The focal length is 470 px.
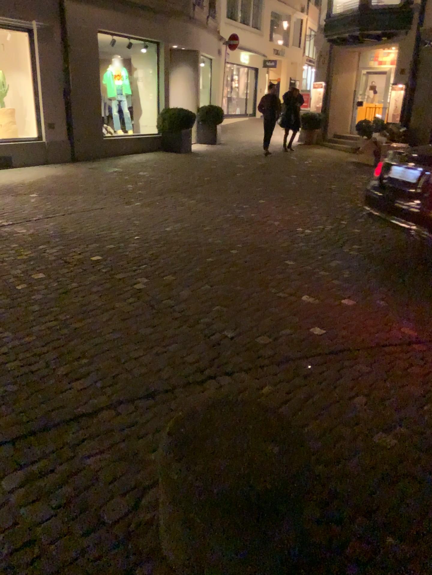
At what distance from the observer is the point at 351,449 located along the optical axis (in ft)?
6.86

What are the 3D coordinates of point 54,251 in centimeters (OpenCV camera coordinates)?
(-154, -28, 453)

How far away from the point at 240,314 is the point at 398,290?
1462 mm

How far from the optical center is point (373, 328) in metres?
3.31

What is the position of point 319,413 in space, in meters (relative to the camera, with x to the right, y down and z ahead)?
(0.52, 0.66, 2.36)

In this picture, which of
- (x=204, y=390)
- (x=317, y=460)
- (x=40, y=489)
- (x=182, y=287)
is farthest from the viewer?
(x=182, y=287)

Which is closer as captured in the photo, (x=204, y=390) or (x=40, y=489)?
(x=40, y=489)

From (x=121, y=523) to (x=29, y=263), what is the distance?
304 centimetres

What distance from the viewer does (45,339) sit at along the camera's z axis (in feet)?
9.77

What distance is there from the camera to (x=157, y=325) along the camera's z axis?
3215 millimetres

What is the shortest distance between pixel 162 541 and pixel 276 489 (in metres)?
0.45

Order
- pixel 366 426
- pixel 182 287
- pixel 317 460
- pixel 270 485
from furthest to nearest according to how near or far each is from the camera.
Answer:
pixel 182 287 → pixel 366 426 → pixel 317 460 → pixel 270 485

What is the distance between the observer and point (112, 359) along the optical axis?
2.79m

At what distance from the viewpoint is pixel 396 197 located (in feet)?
14.8

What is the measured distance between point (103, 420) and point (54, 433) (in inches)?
9.0

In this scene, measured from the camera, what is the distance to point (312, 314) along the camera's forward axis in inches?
137

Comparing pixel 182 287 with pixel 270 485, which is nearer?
pixel 270 485

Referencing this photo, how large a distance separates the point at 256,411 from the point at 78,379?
1.25 m

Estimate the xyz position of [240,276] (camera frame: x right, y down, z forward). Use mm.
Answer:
(223, -43, 4137)

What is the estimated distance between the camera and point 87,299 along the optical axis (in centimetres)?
357

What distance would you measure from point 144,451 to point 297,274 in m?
2.54

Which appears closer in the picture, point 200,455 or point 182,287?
point 200,455

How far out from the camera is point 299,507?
4.97ft
